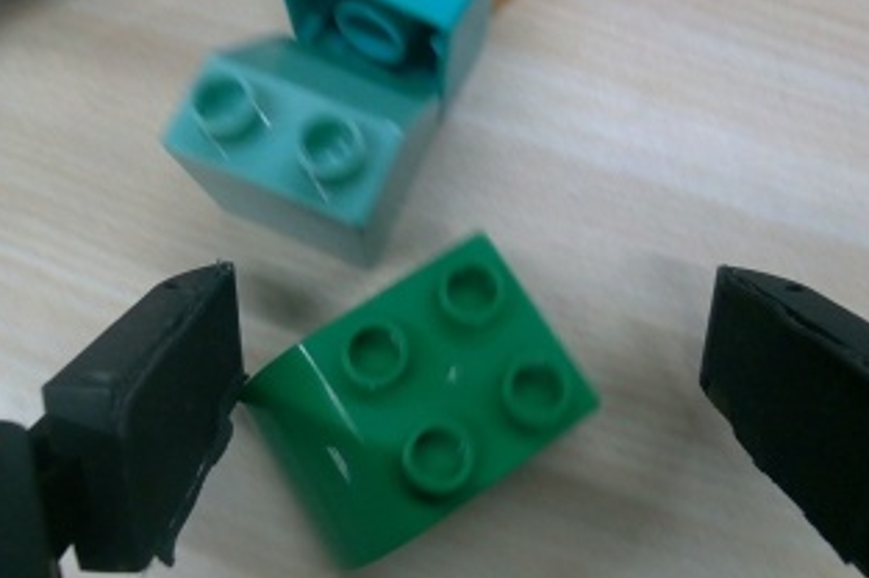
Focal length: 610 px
Can the hand, opened 7.1 centimeters, get around the green four-stud brick at [434, 393]? Yes or no?
Yes.

Whats the length of the green four-stud brick at [434, 393]
About 4.2 centimeters.

The pale teal brick at [295, 143] is how far from the camera?
About 8.1 centimeters.

